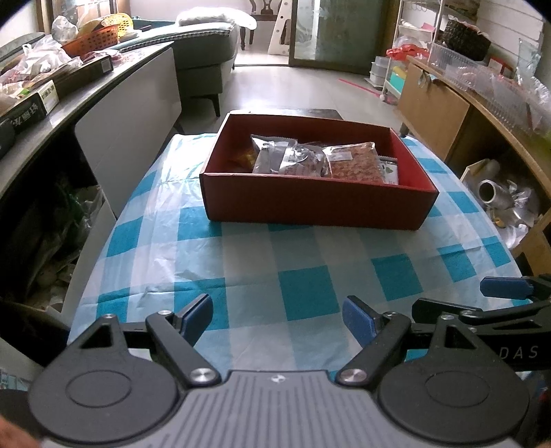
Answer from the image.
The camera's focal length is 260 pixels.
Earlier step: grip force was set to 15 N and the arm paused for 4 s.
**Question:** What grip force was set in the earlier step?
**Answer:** 15 N

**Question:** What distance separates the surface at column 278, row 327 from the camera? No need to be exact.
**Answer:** Roughly 23cm

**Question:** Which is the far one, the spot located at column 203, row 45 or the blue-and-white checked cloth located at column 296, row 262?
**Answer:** The spot located at column 203, row 45

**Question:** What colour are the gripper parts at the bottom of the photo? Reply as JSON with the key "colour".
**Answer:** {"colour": "black"}

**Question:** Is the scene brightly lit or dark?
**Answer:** Brightly lit

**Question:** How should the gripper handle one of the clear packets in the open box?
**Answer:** Pinch it gently by a loose edge and lift it straight up so the plastic doesn't tear.

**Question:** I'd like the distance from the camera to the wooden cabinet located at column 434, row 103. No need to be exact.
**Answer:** Roughly 65cm

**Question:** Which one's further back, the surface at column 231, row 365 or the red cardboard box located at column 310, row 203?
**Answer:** The red cardboard box located at column 310, row 203

